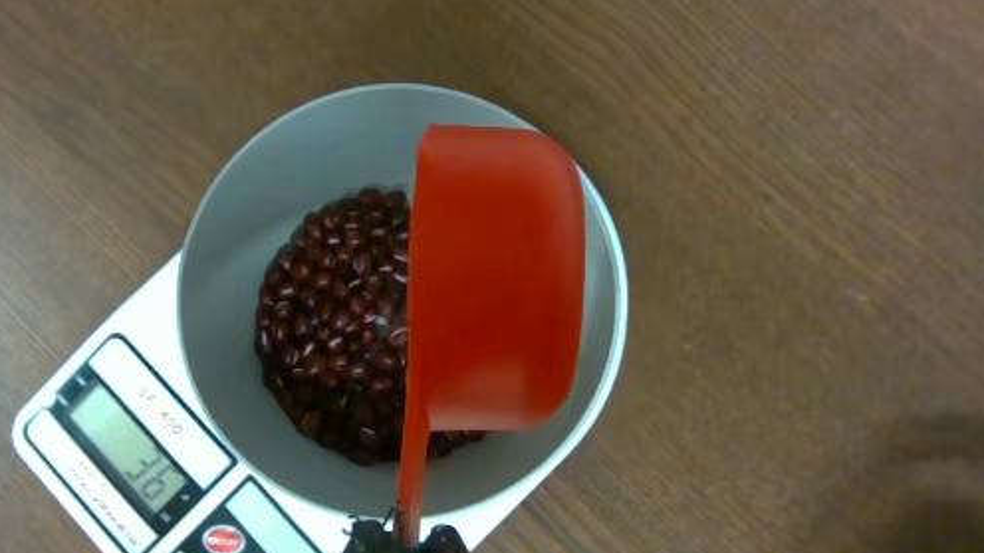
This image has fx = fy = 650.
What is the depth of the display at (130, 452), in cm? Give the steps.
Actual size ≈ 5.0 cm
Endpoints: (81, 398), (170, 497)
Size in pixels = sqrt((170 - 81)^2 + (497 - 398)^2) = 133 px
Distance from the camera = focal length * actual size / size in pixels = 650 * 5.0 / 133 = 24.4 cm
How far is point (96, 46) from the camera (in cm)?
28.0
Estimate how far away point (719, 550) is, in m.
0.24
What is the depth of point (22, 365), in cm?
26.1
